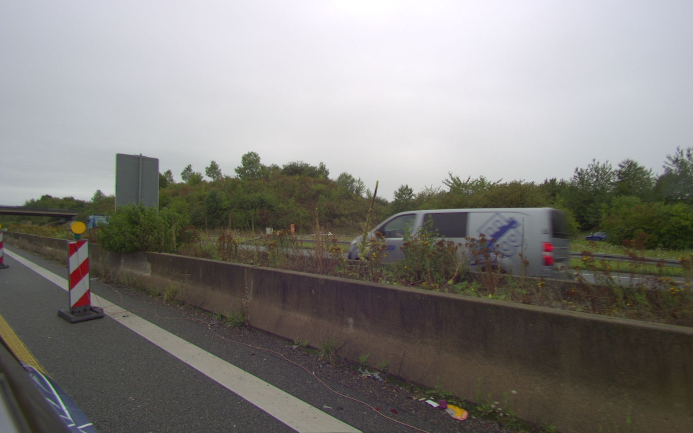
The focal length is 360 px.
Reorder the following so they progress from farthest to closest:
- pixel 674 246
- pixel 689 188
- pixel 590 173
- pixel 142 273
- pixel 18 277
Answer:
1. pixel 590 173
2. pixel 689 188
3. pixel 18 277
4. pixel 142 273
5. pixel 674 246

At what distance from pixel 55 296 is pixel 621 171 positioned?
74.4 metres

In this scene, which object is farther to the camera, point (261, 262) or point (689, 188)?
point (689, 188)

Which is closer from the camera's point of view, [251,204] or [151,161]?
[151,161]

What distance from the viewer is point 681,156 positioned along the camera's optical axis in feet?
155

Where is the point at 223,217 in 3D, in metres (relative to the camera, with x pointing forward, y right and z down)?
(70.00, -22.92, 0.37)

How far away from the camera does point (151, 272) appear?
7693mm

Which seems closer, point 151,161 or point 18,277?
point 18,277

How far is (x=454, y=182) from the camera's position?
137 ft

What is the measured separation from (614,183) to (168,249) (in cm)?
6924

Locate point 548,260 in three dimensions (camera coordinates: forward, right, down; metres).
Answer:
(6.29, 3.63, 0.77)

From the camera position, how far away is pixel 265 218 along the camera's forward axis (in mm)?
70486

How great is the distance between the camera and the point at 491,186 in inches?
1467

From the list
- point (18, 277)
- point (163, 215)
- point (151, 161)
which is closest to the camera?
point (163, 215)

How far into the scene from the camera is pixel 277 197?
3108 inches

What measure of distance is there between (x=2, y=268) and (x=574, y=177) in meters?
78.9

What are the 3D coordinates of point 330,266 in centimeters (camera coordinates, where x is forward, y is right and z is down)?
(670, -20, 93)

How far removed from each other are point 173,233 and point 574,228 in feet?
27.1

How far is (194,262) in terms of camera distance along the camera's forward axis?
21.2 ft

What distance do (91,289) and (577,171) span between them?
7500cm

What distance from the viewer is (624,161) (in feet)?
189

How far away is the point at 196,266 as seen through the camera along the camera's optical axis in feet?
20.4

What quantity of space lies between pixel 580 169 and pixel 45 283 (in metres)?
76.9
